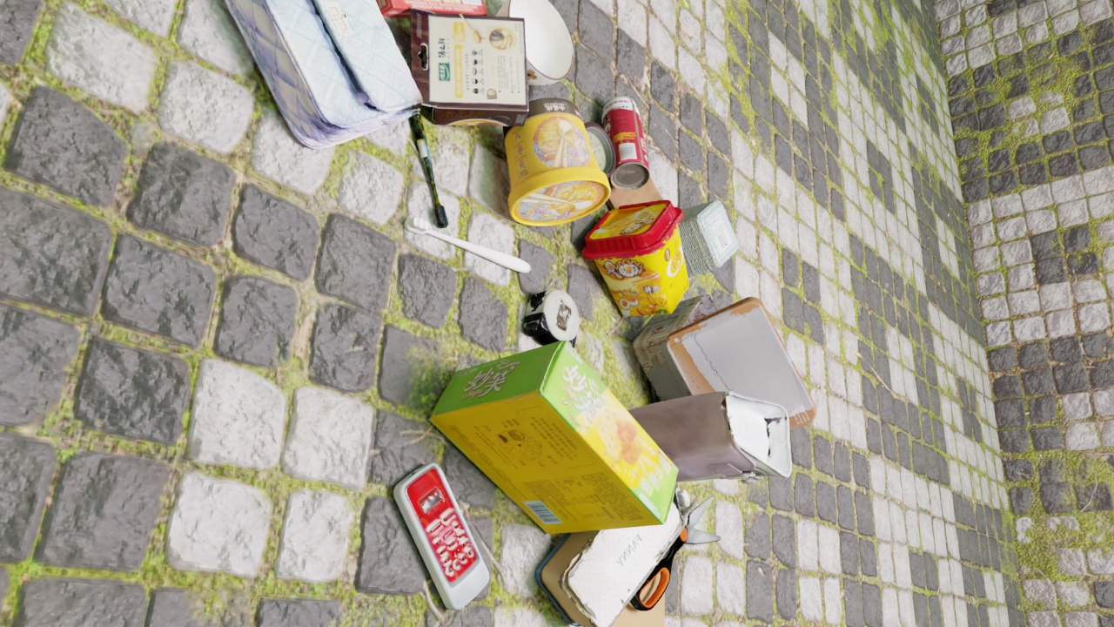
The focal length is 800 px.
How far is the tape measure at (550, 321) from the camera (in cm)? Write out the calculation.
Edges: (522, 319), (580, 319)
Actual size parallel to the image plane ≈ 6.8 cm
Size in pixels = 580 - 522 = 58 px
Depth = focal length · actual size / size in pixels = 800 · 6.8 / 58 = 93.8 cm
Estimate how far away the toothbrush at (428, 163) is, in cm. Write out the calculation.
Edges: (413, 114), (443, 229)
Actual size parallel to the image plane ≈ 12.5 cm
Size in pixels = √((443 - 413)² + (229 - 114)²) = 119 px
Depth = focal length · actual size / size in pixels = 800 · 12.5 / 119 = 84.0 cm
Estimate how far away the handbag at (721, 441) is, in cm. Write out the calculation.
Edges: (636, 421), (787, 413)
Actual size parallel to the image plane ≈ 17.8 cm
Size in pixels = √((787 - 636)² + (421 - 413)²) = 151 px
Depth = focal length · actual size / size in pixels = 800 · 17.8 / 151 = 94.3 cm
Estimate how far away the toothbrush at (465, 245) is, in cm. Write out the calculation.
Edges: (405, 220), (530, 270)
Actual size parallel to the image plane ≈ 14.7 cm
Size in pixels = √((530 - 405)² + (270 - 220)²) = 135 px
Depth = focal length · actual size / size in pixels = 800 · 14.7 / 135 = 87.1 cm
